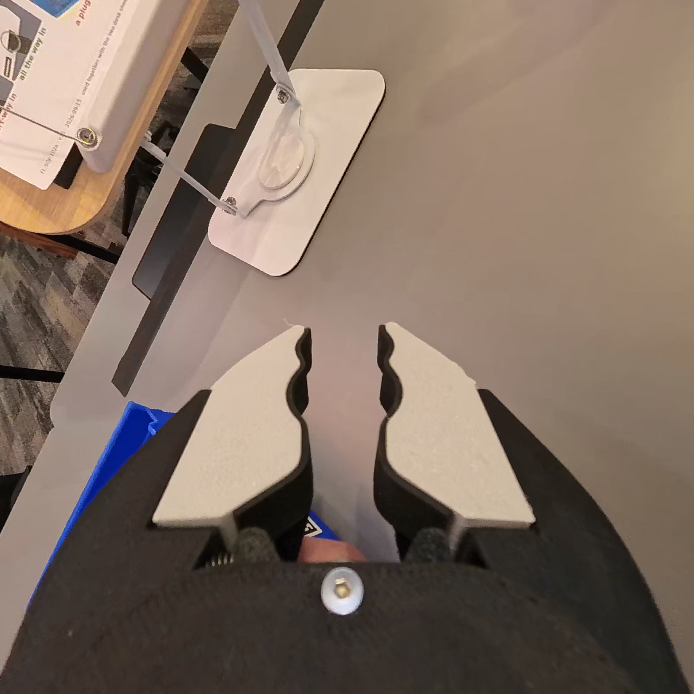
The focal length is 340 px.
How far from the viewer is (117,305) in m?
0.516

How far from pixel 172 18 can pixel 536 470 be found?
0.317 metres

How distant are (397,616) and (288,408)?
0.166ft

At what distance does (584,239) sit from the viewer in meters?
0.228

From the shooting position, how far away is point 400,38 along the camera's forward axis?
34.2 cm

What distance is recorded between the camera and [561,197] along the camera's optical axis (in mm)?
241

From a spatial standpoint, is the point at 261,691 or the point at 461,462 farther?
the point at 461,462

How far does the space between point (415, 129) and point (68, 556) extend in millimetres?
362

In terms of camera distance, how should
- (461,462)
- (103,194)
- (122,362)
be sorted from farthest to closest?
(122,362), (103,194), (461,462)

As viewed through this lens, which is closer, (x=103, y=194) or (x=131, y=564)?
(x=131, y=564)

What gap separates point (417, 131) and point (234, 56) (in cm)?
35.7

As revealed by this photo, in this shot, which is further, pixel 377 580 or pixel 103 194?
pixel 103 194

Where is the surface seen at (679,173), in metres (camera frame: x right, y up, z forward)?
(0.202, 0.105, 0.210)

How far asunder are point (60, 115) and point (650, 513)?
0.425 metres

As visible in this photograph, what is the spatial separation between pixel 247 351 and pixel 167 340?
0.147 metres

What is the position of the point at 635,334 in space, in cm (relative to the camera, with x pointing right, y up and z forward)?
(17.2, 0.7, 20.4)

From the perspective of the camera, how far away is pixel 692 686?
0.163 metres

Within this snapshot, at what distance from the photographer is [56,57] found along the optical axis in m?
0.217

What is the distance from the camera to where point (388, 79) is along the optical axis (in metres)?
0.340

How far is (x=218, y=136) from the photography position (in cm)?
46.8

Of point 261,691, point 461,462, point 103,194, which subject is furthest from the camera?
point 103,194

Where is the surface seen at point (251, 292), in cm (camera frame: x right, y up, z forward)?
(-10.6, 5.9, 37.6)

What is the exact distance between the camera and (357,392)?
0.288m
